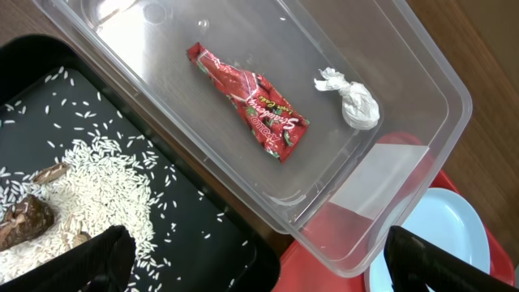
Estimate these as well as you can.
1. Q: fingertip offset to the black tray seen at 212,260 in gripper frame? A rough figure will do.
left 4 centimeters, then down 13 centimeters, then forward 10 centimeters
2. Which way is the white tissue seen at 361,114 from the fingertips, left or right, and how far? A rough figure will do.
right 10 centimeters
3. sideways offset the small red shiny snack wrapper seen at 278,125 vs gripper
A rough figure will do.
right 2 centimeters
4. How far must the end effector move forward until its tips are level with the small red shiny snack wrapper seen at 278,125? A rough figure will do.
17 centimeters
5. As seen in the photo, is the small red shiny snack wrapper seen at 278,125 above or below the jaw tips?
above
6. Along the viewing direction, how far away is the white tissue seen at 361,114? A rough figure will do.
27 centimeters
